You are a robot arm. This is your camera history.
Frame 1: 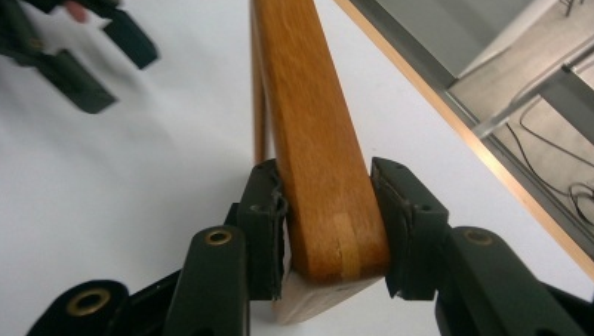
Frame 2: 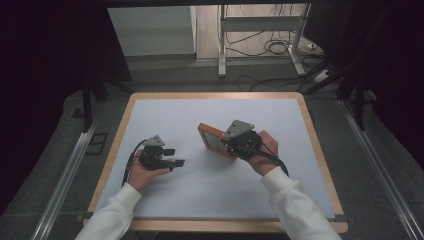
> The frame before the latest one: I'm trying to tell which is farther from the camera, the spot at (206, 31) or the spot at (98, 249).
the spot at (206, 31)
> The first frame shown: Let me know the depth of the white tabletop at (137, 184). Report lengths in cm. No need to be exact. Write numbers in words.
twenty-three centimetres
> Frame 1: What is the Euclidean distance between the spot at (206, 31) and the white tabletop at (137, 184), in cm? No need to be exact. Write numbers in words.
eighteen centimetres
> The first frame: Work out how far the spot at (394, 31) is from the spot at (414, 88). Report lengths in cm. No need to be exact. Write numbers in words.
one hundred fifty-nine centimetres
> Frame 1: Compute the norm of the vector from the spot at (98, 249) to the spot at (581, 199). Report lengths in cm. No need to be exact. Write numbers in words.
two hundred twenty-two centimetres
